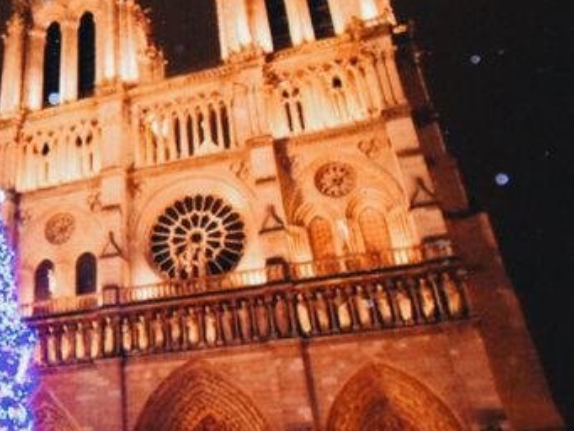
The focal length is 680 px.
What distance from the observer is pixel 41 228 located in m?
23.1

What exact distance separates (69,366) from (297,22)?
46.5 feet

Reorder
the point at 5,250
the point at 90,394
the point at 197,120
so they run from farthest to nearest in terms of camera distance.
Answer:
the point at 197,120
the point at 90,394
the point at 5,250

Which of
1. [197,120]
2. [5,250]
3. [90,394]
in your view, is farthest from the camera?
[197,120]

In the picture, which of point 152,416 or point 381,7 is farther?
point 381,7

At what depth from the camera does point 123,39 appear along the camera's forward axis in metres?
25.8

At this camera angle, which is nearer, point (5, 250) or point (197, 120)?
point (5, 250)

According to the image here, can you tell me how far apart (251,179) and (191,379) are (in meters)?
6.42

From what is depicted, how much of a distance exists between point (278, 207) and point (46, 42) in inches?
529

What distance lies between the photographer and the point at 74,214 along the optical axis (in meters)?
23.1

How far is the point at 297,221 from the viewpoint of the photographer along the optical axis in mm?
21793

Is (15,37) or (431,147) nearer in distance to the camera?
(431,147)

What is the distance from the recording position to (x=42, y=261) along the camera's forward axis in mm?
22830

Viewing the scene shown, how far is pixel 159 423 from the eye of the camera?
20.0 meters

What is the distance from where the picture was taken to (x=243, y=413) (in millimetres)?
19718

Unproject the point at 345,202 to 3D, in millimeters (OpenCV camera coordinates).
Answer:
(1741, -459, 21840)

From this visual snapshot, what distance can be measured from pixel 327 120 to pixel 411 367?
811cm

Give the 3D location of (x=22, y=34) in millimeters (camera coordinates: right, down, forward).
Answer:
(-11099, -7589, 26651)

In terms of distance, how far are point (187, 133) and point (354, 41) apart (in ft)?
21.5

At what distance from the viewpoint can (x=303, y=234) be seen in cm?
2163

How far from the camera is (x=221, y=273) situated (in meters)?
21.6

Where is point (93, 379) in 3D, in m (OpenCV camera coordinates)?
(-5.77, 4.84, 20.24)

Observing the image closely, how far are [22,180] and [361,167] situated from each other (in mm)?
12114
